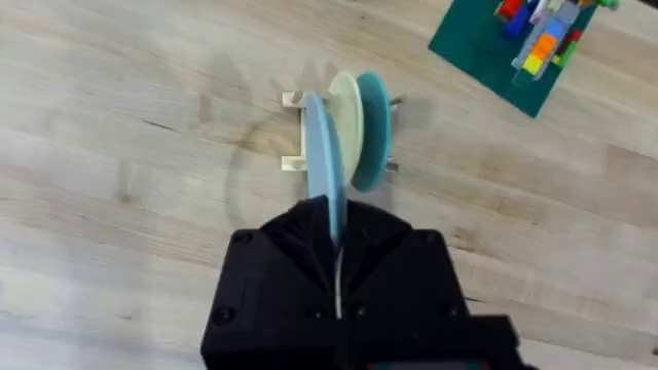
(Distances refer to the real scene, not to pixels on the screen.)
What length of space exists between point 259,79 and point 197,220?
0.546ft

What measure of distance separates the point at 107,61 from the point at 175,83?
6.8 cm

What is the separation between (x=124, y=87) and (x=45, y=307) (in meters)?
0.24

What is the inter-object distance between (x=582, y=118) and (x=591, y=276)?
0.692 feet

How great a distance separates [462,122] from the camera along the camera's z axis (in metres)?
0.45

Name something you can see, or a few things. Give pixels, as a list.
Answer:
- dish rack (308, 134)

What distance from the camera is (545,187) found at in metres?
0.47

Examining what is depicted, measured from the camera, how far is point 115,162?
38.9 centimetres

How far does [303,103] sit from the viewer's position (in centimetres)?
40.1

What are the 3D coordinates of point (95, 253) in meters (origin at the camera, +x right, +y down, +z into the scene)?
(-0.250, 0.078, 0.394)

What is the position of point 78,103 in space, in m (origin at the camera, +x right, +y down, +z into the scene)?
(-0.257, -0.077, 0.377)

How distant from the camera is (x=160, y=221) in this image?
40.1 cm

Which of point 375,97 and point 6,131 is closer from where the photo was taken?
point 375,97

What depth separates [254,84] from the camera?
1.327ft

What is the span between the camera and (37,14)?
14.37 inches

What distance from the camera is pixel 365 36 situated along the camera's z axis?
420 millimetres
